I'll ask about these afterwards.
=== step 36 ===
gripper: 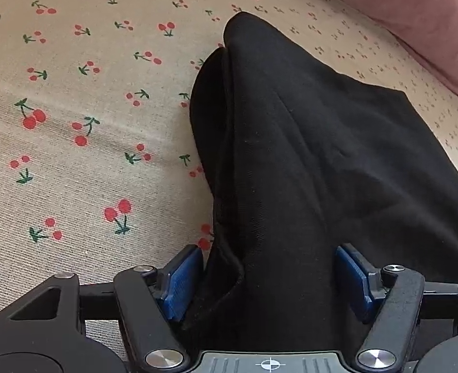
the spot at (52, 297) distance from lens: 87mm
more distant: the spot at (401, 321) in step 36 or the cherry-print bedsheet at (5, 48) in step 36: the cherry-print bedsheet at (5, 48) in step 36
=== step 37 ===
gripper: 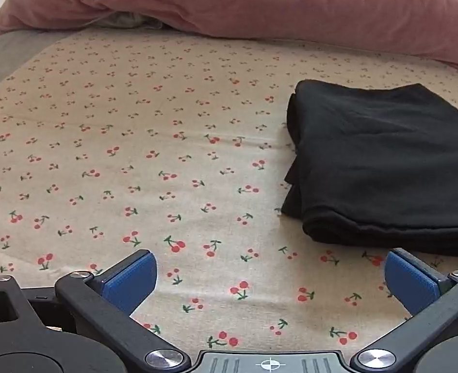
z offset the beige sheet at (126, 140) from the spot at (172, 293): 144mm
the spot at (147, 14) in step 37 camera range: 637mm
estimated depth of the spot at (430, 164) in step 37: 307mm
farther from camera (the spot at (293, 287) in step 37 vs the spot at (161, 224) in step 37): the spot at (161, 224) in step 37
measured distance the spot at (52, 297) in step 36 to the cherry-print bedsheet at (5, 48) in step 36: 144mm
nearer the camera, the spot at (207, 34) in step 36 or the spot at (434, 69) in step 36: the spot at (207, 34) in step 36
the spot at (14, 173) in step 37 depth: 332mm
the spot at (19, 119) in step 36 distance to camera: 147mm
